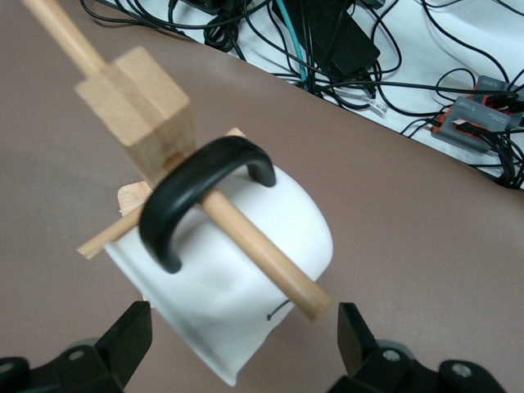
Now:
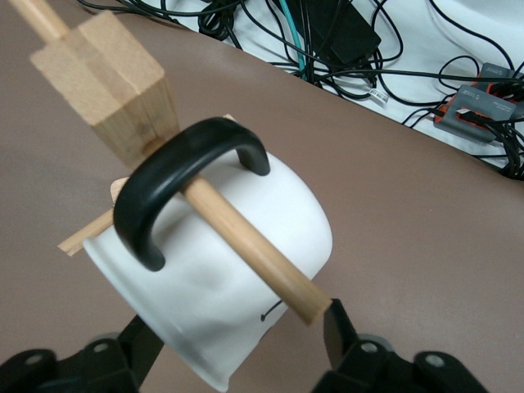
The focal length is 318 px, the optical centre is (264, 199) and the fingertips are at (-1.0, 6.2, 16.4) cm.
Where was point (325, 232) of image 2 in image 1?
[326, 238]
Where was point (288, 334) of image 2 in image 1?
[292, 331]
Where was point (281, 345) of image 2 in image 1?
[283, 343]
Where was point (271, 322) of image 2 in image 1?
[277, 321]
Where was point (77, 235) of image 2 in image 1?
[95, 239]
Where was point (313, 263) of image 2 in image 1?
[316, 267]
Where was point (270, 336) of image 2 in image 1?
[275, 335]
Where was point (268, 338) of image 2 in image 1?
[272, 336]
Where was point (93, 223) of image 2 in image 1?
[110, 228]
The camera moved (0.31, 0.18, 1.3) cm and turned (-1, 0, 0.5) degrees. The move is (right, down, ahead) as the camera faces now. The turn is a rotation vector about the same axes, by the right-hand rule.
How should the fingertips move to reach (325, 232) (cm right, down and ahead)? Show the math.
Same point in image 1: (326, 238)
Lens distortion: small
Without the rotation = (326, 238) rotated by (1, 0, -0.5) degrees = (326, 232)
Shift in x = 326 - 325 = 1 px, too small to triangulate
Estimated depth ≈ 14.6 cm
Right of the camera = (x - centre x) × depth / focal length = (325 - 264) × 14.6 / 318 = 2.8 cm
Down from the camera = (y - centre y) × depth / focal length = (232 - 199) × 14.6 / 318 = 1.5 cm
Offset = (right, down, depth) - fingertips = (2.8, 1.5, 14.6) - (-1.0, 6.2, 16.4) = (3.8, -4.7, -1.8) cm
Is that point where the fingertips would close? no
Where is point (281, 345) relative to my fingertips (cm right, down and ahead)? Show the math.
Same point in image 1: (283, 343)
Lens distortion: small
Without the rotation = (283, 343) rotated by (1, 0, -0.5) degrees = (284, 336)
Shift in y = 336 - 345 = -9 px, too small to triangulate
Estimated depth ≈ 39.9 cm
Right of the camera = (x - centre x) × depth / focal length = (281 - 264) × 39.9 / 318 = 2.1 cm
Down from the camera = (y - centre y) × depth / focal length = (345 - 199) × 39.9 / 318 = 18.3 cm
Offset = (right, down, depth) - fingertips = (2.1, 18.3, 39.9) - (-1.0, 6.2, 16.4) = (3.1, 12.1, 23.5) cm
Is that point where the fingertips would close? no
